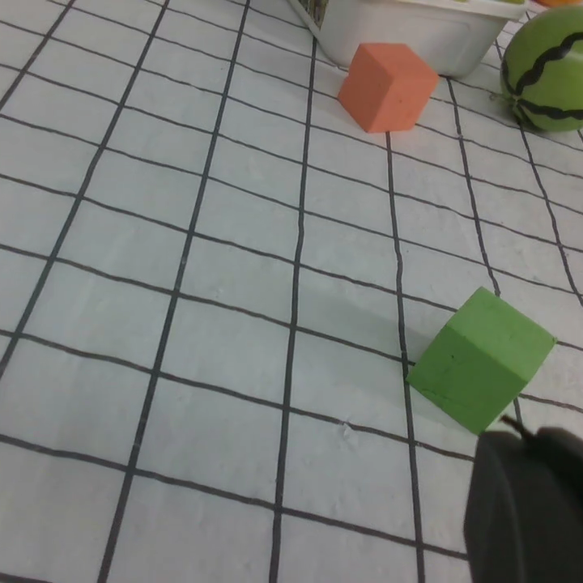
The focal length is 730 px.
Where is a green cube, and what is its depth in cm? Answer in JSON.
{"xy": [481, 368], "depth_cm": 26.8}
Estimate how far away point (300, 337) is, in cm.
29.3
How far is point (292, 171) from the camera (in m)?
0.38
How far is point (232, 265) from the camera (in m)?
0.31
